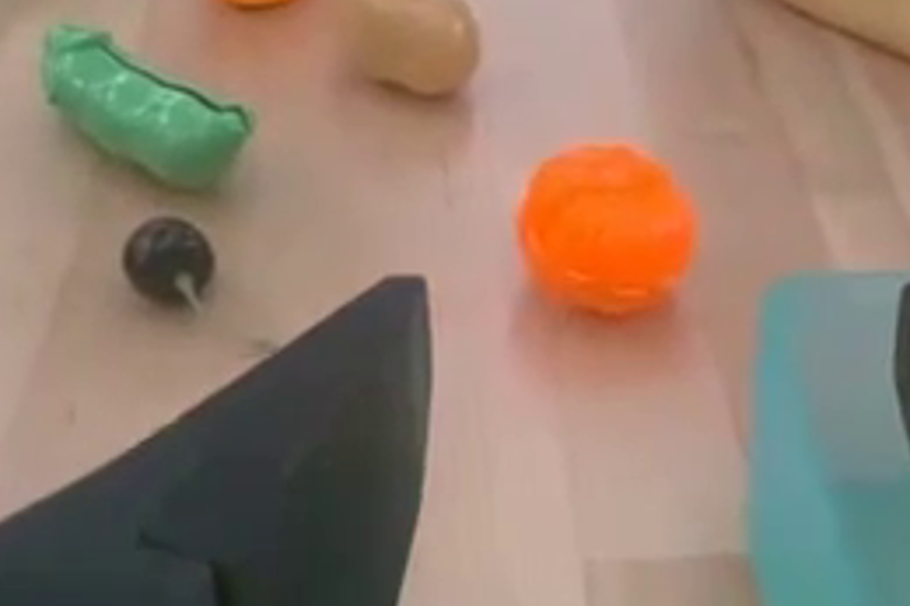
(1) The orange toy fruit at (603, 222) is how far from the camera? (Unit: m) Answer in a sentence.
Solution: The depth is 0.320 metres.
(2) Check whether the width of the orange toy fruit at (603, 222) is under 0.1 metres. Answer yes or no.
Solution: yes
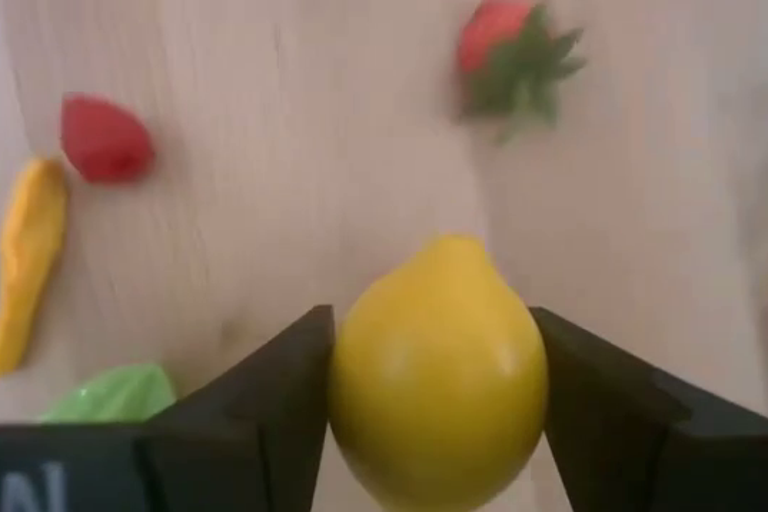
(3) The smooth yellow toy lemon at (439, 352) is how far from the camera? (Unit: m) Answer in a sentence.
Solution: The depth is 0.078 metres.
